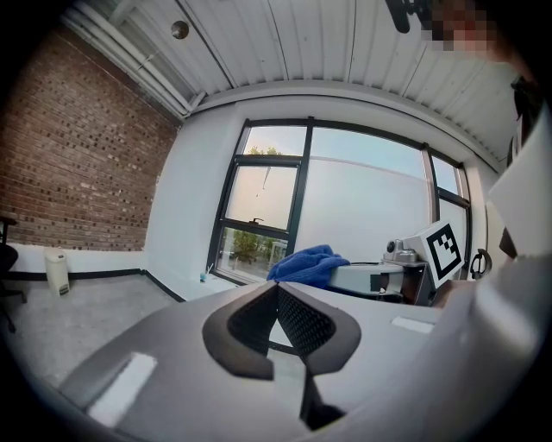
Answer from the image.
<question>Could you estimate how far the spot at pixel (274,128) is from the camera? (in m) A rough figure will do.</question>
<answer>1.60 m.</answer>
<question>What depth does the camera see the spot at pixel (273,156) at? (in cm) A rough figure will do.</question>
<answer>146 cm.</answer>
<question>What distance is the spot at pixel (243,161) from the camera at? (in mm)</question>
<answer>1550 mm.</answer>
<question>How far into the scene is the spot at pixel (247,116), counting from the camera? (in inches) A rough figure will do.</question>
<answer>63 in.</answer>
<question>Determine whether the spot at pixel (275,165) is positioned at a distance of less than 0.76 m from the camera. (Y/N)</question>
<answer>N.</answer>
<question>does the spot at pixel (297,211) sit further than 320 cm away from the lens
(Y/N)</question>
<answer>N.</answer>
